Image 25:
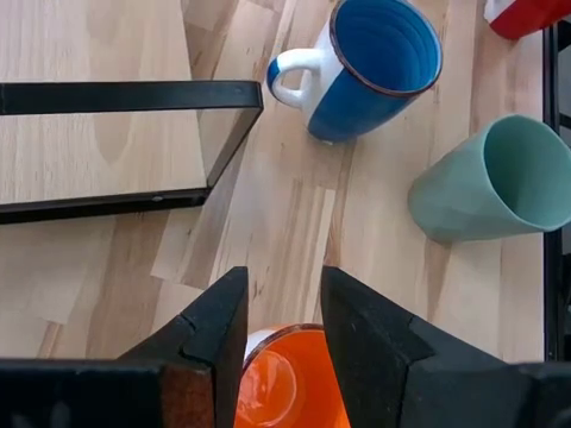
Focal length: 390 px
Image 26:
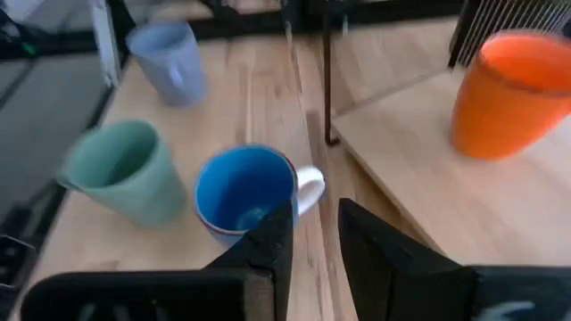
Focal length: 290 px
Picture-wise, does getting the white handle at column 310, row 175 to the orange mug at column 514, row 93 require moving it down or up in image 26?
Up
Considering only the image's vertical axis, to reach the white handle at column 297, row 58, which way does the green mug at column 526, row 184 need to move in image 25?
Up
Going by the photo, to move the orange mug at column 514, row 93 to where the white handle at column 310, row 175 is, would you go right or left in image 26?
Left
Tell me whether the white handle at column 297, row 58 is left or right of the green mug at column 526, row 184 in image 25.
Left
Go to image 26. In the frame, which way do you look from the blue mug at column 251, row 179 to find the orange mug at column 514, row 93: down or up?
Up
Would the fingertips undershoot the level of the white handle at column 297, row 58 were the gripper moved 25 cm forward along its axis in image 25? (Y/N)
N
